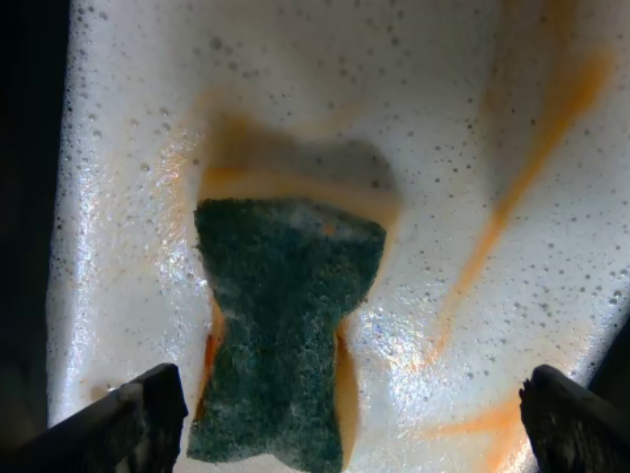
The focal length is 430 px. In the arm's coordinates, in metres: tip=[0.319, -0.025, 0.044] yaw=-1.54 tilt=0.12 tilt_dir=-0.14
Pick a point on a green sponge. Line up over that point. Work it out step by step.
Green sponge: at (290, 250)
Spot straight below the gripper: (348, 331)
Gap right in the image: about -0.014 m
Gap up in the image: about 0.023 m
Image right, in the arm's axes = (cos(yaw), sin(yaw)) = (cos(-1.54), sin(-1.54)) = (0.031, -1.000)
Image up, in the arm's axes = (-sin(yaw), cos(yaw)) = (1.000, 0.031)
Move = gap right * image right + gap up * image up = -0.014 * (0.031, -1.000) + 0.023 * (1.000, 0.031) = (0.023, 0.015) m
Target = tip + move = (0.319, -0.025) + (0.023, 0.015) = (0.342, -0.010) m
Length of the move = sqrt(0.023^2 + 0.015^2) = 0.027 m
Already lined up (within 0.02 m)? 0.027 >= 0.02, so no
